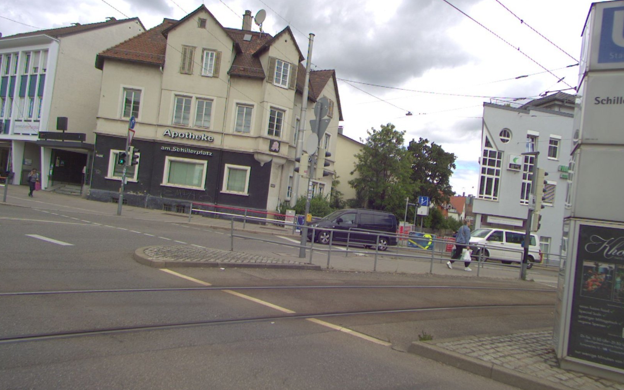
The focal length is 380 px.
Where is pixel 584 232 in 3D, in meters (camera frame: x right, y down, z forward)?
(2.81, 0.37, 3.79)

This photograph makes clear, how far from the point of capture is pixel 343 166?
137 ft

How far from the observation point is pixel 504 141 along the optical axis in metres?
31.5

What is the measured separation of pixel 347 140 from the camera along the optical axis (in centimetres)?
4181

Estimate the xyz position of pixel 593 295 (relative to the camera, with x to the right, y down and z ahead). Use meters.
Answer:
(2.85, 0.98, 3.70)

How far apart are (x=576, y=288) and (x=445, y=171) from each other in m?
47.6

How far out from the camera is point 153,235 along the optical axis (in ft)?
38.0

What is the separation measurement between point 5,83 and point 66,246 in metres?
29.9

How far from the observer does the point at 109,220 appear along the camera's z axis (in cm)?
1470

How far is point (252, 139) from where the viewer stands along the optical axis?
24.8 meters

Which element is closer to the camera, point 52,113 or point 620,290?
point 620,290

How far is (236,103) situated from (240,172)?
4199 mm

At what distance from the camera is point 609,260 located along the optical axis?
12.0 ft

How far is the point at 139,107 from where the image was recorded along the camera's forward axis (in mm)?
24914

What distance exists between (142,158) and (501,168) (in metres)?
24.2

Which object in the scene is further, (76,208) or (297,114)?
(297,114)

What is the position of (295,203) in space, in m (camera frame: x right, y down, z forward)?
(-1.06, 0.54, 25.50)

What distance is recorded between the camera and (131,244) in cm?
898

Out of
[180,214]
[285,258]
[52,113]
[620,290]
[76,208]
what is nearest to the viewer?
[620,290]

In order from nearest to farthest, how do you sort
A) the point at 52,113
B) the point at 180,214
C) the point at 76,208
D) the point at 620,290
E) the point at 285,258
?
the point at 620,290 < the point at 285,258 < the point at 76,208 < the point at 180,214 < the point at 52,113

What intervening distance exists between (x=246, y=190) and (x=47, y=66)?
16358mm

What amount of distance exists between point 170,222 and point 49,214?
4662mm

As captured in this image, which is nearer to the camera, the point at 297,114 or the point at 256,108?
the point at 256,108
